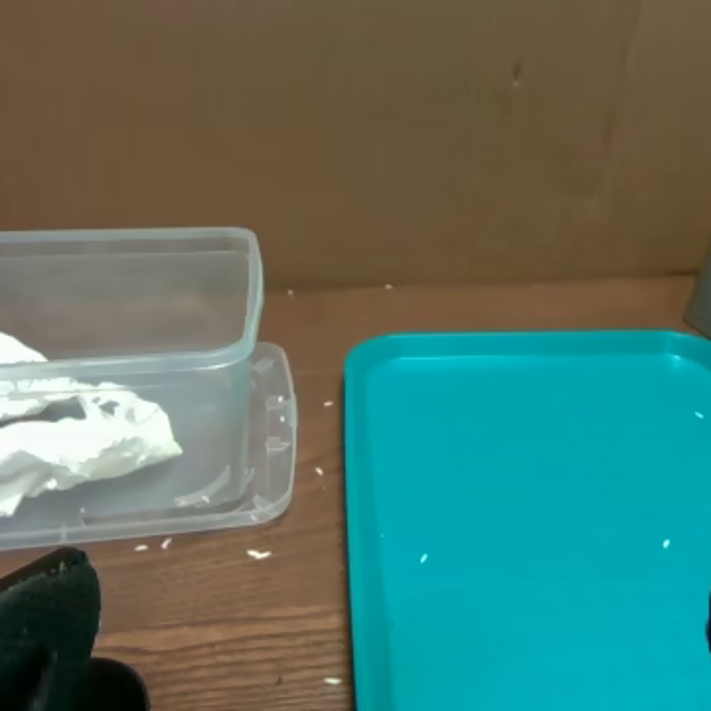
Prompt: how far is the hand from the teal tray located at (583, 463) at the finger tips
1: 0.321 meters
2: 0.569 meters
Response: 1

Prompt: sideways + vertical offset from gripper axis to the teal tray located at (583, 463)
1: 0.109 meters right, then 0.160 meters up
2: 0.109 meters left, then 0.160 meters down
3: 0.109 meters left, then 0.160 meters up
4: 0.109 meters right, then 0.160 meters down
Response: 4

